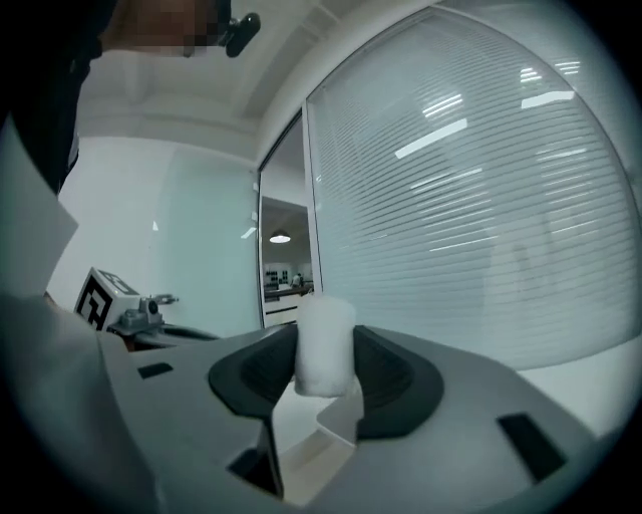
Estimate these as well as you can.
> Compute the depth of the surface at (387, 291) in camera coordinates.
around 43.5 cm
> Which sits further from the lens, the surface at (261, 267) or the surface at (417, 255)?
the surface at (261, 267)
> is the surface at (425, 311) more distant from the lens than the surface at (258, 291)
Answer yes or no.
no
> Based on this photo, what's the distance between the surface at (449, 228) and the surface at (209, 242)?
around 146.5 cm
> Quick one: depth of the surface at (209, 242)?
around 106.4 cm
